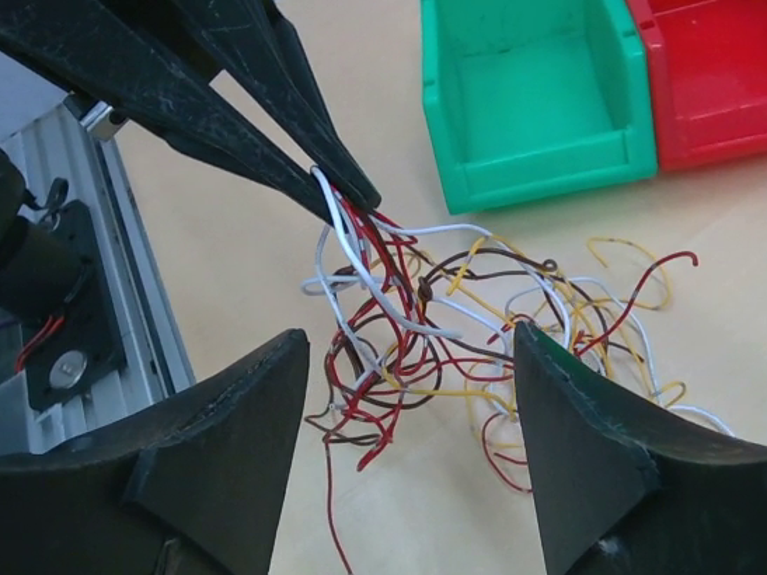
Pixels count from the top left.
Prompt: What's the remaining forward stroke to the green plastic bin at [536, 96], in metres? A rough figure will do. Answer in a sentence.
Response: The approach depth from the fingertips to the green plastic bin at [536, 96] is about 0.27 m.

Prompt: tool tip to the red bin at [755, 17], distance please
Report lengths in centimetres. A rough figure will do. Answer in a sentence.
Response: Distance from the claw tips to the red bin at [755, 17] is estimated at 37 cm.

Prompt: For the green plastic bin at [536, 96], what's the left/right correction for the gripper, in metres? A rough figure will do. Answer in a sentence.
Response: Laterally, the green plastic bin at [536, 96] lies away from the gripper tips by 0.08 m right.

